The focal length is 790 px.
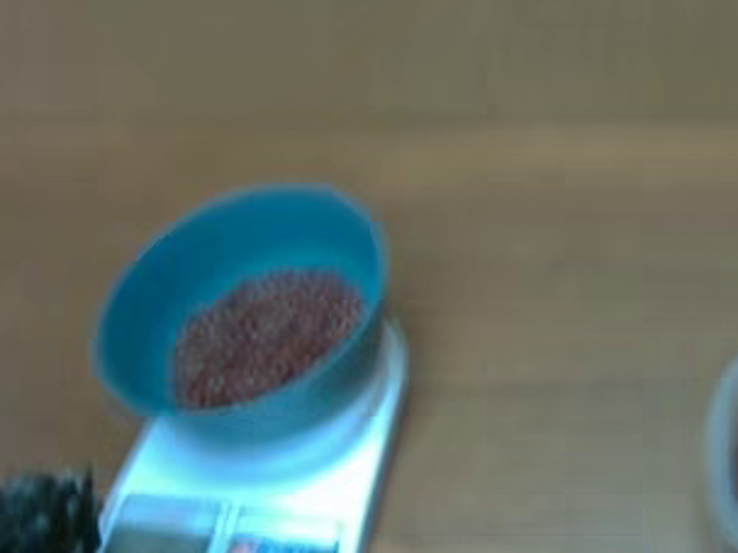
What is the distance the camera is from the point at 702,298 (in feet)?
1.613

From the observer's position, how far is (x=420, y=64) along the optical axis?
65.3 cm

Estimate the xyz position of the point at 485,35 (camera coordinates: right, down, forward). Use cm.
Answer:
(9.3, -19.1, 61.0)

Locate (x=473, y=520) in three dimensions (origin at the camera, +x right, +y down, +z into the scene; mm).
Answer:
(59, 134, 439)

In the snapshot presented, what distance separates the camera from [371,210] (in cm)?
63.4

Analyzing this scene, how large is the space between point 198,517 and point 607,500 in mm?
227

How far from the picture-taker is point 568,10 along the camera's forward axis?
0.572 meters

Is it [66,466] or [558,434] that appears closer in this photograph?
[558,434]

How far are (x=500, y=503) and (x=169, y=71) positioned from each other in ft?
1.672

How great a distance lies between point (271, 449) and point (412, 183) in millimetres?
269

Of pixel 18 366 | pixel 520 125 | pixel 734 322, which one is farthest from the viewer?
pixel 520 125

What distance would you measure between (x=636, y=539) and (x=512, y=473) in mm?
78

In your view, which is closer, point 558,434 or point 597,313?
point 558,434

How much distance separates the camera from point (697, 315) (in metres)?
0.484

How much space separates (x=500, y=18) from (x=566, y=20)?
0.051 m

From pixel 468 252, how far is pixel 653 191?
147mm

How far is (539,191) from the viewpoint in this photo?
0.599 m

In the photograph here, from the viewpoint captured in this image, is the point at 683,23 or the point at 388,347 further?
the point at 683,23

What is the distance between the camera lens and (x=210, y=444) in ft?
1.477

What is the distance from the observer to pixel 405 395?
1.658 feet

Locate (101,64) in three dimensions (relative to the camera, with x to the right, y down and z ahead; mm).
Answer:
(-247, -200, 769)

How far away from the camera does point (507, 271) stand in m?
0.552

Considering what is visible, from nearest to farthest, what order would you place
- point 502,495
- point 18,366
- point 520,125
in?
point 502,495
point 18,366
point 520,125
